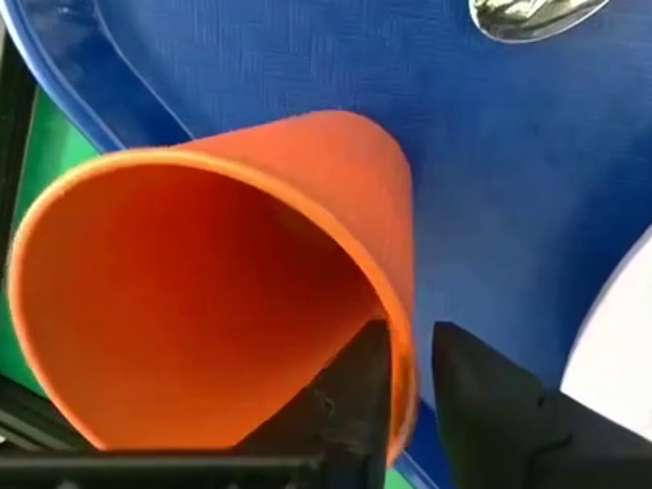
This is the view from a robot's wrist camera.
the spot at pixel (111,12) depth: 18 cm.
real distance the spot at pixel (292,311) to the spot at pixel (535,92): 11 cm.
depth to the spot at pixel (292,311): 18 cm.
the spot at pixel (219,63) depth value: 18 cm.
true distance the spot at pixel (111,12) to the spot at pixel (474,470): 18 cm.
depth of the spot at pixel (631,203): 17 cm.
